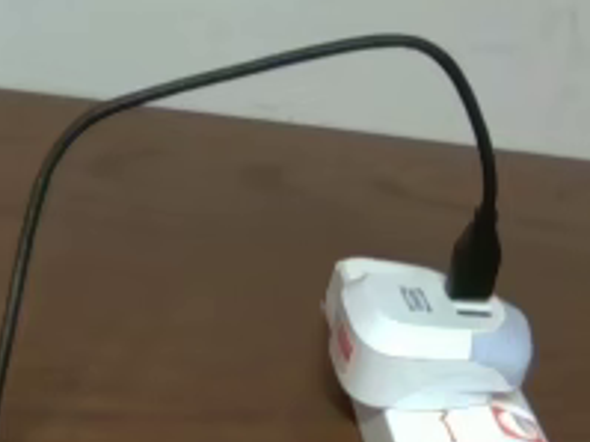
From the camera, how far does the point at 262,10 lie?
60.2 centimetres

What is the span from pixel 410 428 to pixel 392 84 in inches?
13.56

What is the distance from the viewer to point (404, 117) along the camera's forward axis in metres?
0.66

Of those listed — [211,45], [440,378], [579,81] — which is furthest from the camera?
[579,81]

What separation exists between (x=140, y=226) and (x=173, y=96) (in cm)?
16.2

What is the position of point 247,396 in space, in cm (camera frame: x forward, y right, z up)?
(37.9, -1.9, -6.9)

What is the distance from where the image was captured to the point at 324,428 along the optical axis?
373mm

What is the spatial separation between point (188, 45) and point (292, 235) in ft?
0.56

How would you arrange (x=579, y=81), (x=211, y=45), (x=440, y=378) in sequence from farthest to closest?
1. (x=579, y=81)
2. (x=211, y=45)
3. (x=440, y=378)

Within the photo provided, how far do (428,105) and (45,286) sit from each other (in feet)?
1.07

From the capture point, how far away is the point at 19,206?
1.552 feet

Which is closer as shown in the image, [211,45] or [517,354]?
[517,354]

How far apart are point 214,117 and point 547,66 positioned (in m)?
0.22

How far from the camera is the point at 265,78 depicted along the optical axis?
62.9cm

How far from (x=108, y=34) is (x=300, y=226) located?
7.39 inches

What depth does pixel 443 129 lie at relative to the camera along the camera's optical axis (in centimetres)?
66.4

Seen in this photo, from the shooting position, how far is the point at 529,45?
64.2 cm

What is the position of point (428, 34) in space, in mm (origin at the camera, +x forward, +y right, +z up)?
(628, 82, 118)

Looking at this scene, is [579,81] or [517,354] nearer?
[517,354]

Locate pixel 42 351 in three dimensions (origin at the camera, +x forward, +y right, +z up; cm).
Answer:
(37.8, -10.2, -5.3)

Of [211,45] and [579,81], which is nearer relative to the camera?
[211,45]

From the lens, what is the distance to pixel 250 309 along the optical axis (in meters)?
0.43

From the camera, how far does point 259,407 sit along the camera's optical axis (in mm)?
375
